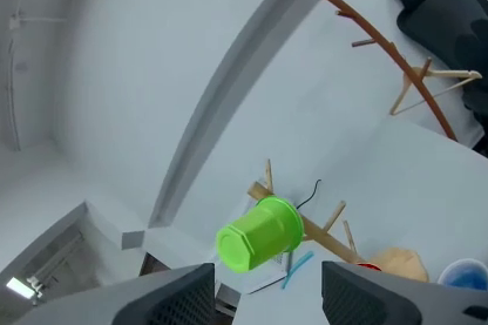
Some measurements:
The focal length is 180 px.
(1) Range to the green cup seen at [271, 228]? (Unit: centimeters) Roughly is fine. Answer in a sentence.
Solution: From where the picture was taken, the green cup seen at [271, 228] is about 16 centimeters away.
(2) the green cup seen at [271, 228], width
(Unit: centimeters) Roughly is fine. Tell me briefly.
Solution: The green cup seen at [271, 228] measures 5 centimeters across.
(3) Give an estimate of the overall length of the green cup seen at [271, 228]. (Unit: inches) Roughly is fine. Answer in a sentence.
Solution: Based on the photo, the length of the green cup seen at [271, 228] is estimated at 4 inches.
